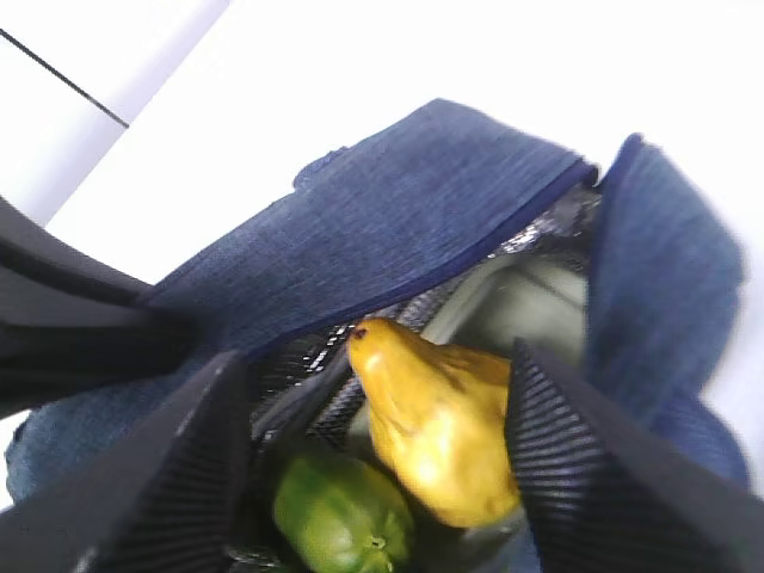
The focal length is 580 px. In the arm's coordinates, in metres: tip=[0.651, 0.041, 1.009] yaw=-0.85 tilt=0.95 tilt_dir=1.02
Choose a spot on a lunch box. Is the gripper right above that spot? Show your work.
Lunch box: pixel (513, 305)
Going straight down, the gripper lands at: (542, 490)
Gap right in the image ≈ 0.007 m, after correcting for the viewing angle (in raw pixels, the point is left of the landing spot)
Gap up in the image ≈ 0.079 m
Image right, in the arm's axes = (cos(yaw), sin(yaw)) = (cos(-0.85), sin(-0.85)) = (0.660, -0.751)
Image up, in the arm's axes = (-sin(yaw), cos(yaw)) = (0.751, 0.660)
Move = gap right × image right + gap up × image up = 0.007 × (0.660, -0.751) + 0.079 × (0.751, 0.660) = (0.064, 0.047) m
Goal = tip + move = (0.651, 0.041) + (0.064, 0.047) = (0.715, 0.088) m
Distance to move = √(0.064² + 0.047²) = 0.079 m
Lined up (within 0.02 m)? 0.079 ≥ 0.02, so no
